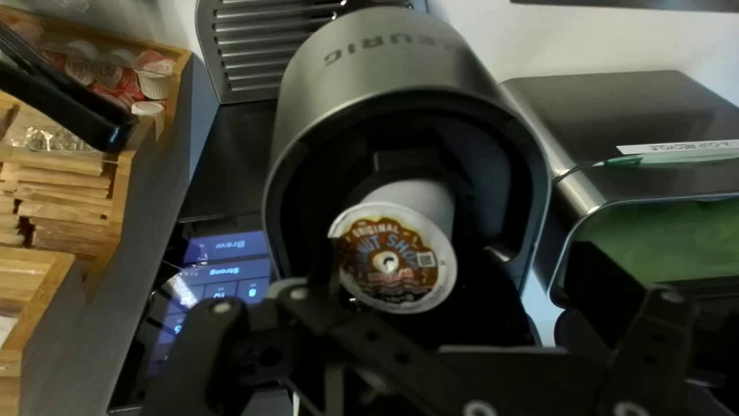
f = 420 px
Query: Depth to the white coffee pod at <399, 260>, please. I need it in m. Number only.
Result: 0.152
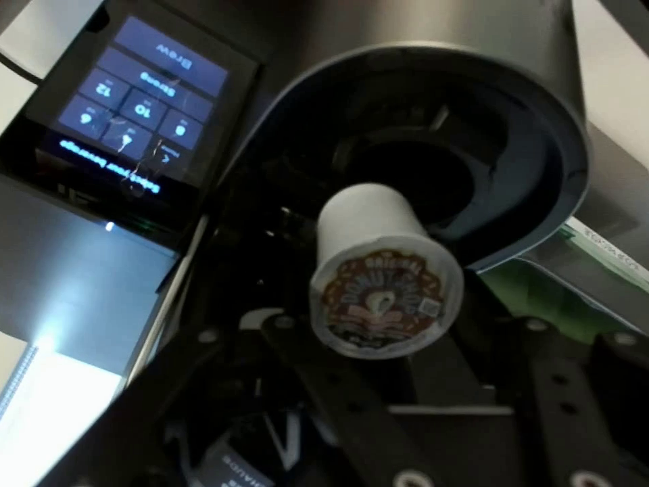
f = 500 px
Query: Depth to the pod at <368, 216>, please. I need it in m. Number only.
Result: 0.152
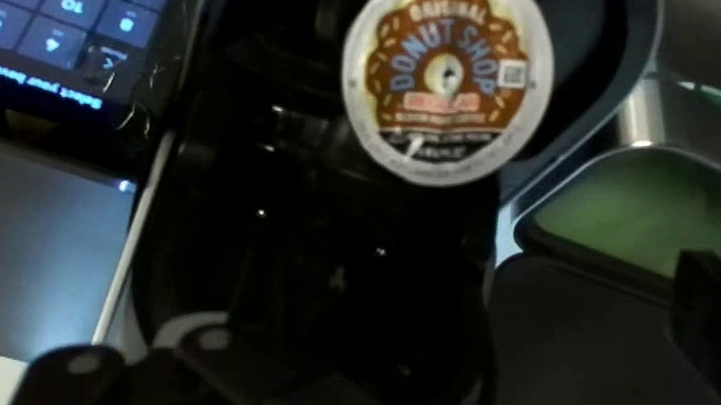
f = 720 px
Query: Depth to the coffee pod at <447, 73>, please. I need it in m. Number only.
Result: 0.165
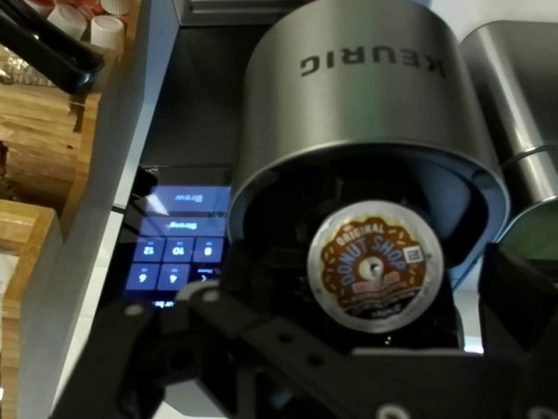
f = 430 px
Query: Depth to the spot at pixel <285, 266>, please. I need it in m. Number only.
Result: 0.222
